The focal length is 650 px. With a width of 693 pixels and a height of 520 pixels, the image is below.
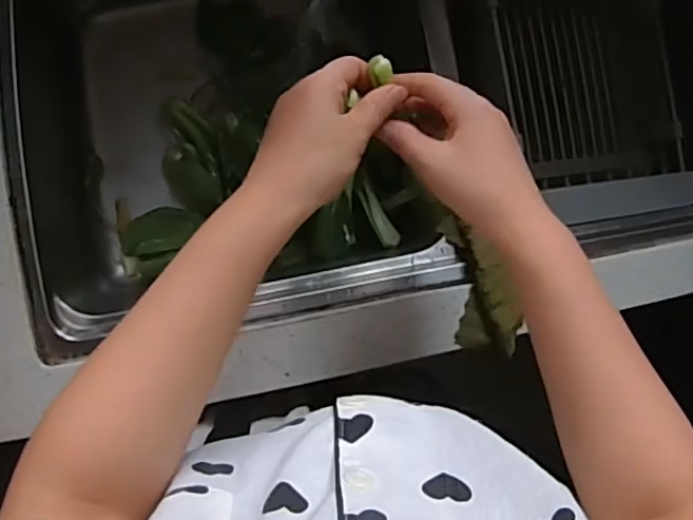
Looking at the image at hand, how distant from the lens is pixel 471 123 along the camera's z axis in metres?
0.388

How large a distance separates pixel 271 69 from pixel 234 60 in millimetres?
45

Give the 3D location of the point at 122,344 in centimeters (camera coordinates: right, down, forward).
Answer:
(-11.6, 4.2, 31.9)

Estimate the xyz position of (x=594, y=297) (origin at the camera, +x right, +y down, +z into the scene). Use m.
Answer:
(0.138, 0.020, 0.344)

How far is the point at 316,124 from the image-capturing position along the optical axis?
375 millimetres

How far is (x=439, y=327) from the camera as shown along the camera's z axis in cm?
56.9

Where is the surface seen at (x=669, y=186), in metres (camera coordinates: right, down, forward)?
(0.351, -0.084, 0.642)

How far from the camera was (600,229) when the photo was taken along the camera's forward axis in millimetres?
628

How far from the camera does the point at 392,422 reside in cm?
35.2

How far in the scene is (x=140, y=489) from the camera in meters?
0.305

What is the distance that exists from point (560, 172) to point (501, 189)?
369mm

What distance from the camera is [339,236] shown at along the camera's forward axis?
68.7 centimetres

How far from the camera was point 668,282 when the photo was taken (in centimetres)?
59.4

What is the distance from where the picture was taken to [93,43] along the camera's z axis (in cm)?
68.6
